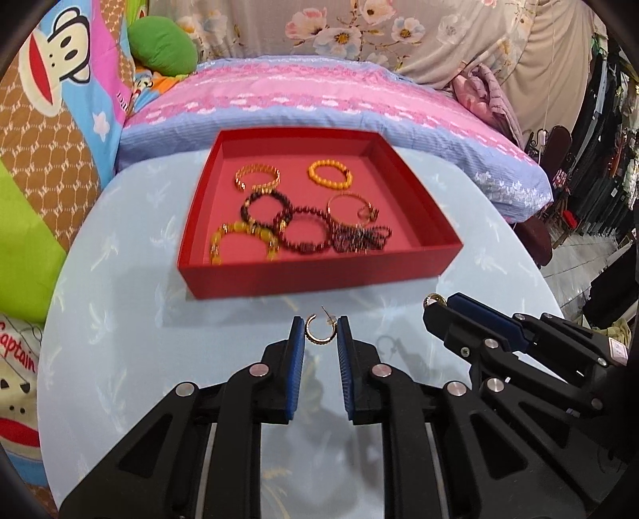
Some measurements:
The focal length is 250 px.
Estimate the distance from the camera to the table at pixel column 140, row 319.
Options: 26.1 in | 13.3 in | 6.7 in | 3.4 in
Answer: 6.7 in
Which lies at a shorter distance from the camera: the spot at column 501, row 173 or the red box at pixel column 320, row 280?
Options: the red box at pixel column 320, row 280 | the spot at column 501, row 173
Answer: the red box at pixel column 320, row 280
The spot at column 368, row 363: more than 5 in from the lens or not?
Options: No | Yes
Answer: No
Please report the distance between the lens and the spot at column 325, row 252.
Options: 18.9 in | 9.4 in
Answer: 9.4 in
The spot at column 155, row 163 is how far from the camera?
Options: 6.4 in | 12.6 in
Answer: 12.6 in
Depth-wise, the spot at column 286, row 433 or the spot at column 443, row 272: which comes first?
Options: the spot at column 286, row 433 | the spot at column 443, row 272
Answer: the spot at column 286, row 433
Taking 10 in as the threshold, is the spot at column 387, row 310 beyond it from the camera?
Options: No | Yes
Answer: No
